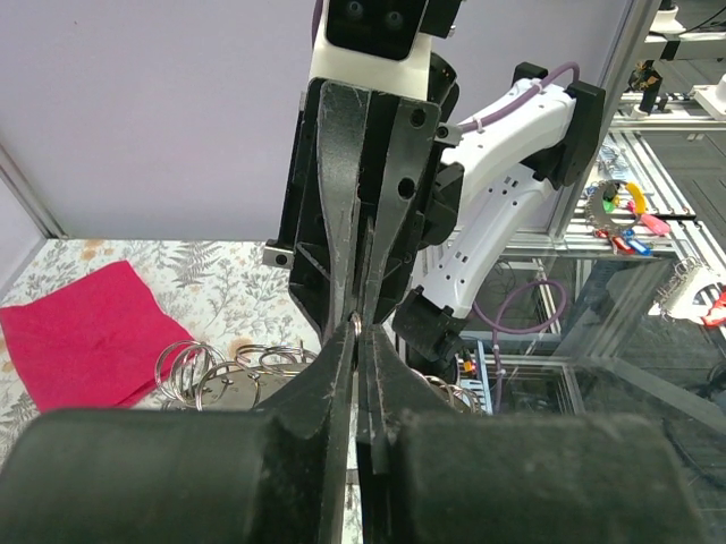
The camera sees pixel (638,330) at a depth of 29 inches.
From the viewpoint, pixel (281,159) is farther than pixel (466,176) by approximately 16 inches.
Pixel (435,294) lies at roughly 22 inches from the camera.
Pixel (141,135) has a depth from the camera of 30 inches.
